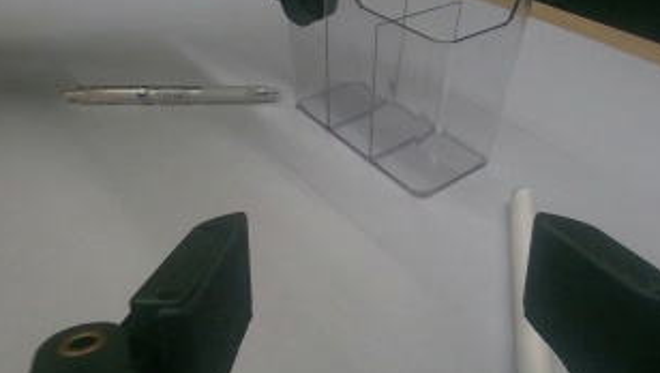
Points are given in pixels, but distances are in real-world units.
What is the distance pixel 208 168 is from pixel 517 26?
177mm

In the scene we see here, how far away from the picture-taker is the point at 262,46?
15.88 inches

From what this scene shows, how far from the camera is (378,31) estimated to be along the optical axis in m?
0.222

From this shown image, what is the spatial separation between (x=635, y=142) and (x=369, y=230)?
193 mm

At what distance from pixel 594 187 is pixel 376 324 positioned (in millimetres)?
158

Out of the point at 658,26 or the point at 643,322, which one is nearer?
the point at 643,322

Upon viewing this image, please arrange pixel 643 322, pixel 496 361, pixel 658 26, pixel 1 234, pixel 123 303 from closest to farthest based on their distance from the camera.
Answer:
pixel 643 322, pixel 496 361, pixel 123 303, pixel 1 234, pixel 658 26

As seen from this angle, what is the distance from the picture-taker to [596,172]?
270mm

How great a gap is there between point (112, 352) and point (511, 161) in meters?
0.261

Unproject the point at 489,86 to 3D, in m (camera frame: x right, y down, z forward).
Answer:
(0.078, -0.049, 0.230)

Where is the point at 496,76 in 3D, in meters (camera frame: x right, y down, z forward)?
(0.081, -0.054, 0.229)

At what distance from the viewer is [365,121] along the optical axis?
0.856 feet

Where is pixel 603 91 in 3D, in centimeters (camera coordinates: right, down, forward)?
(20.3, -7.0, 34.4)

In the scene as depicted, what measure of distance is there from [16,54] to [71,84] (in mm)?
80

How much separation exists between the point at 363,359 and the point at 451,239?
80 millimetres

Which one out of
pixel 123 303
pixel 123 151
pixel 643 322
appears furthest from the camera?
pixel 123 151

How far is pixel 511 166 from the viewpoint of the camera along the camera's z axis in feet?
0.902

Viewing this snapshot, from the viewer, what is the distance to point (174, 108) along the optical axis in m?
0.323

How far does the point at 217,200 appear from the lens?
0.250 metres

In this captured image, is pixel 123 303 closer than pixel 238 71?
Yes

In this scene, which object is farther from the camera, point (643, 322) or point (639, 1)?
point (639, 1)

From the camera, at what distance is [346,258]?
8.60 inches

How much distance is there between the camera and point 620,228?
0.770 ft
